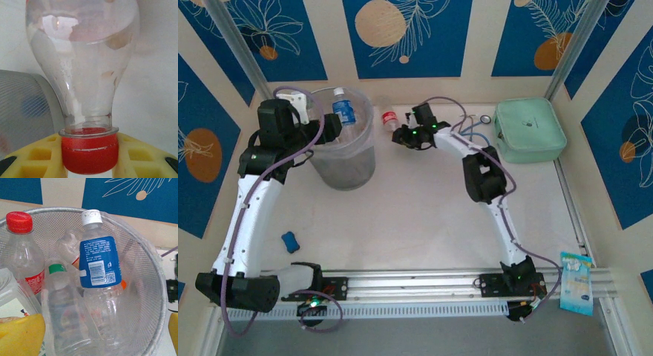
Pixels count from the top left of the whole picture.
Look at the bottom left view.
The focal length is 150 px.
Relative to the end effector, the white cap at (92, 217) falls on the left.
In this image, the depth of the white cap at (92, 217) is roughly 21.0 centimetres.
